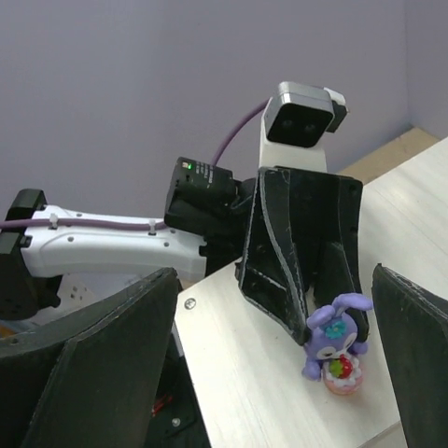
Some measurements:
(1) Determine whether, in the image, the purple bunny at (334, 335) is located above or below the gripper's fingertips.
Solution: below
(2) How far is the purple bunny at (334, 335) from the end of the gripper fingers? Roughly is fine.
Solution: 3 inches
